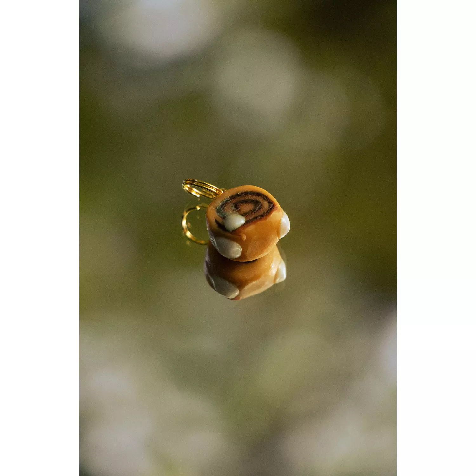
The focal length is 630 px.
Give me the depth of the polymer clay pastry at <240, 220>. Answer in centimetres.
9.7
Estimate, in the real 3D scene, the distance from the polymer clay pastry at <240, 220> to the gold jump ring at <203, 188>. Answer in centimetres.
1.9
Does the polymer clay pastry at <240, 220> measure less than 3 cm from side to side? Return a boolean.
true
